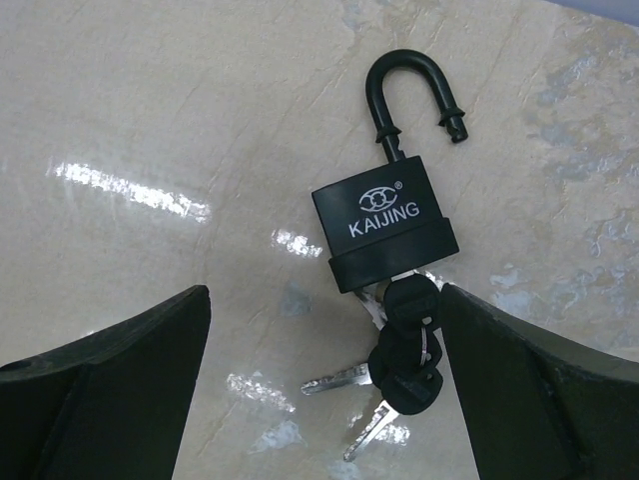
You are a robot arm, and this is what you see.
The spot at [335, 178] is less than 300 mm from camera, true? yes
Find the depth of the spot at [69, 294]. A rough figure will do. ~201 mm
depth from camera for the spot at [248, 121]
A rough figure will do. ~196 mm
Estimate how far from the lens the spot at [594, 93] is. A rough figure will do. ~194 mm
Report the point-to-point distance between the spot at [335, 178] and the spot at [313, 111]. A rough figure will do. ~35 mm
The spot at [248, 121] is how far from the spot at [555, 109]? A rough figure will do. ~154 mm
Range to the spot at [555, 109]? A rough figure will do. ~194 mm
How long would a straight line from the spot at [69, 294] to the spot at [594, 93] be? A rough figure will do. ~285 mm
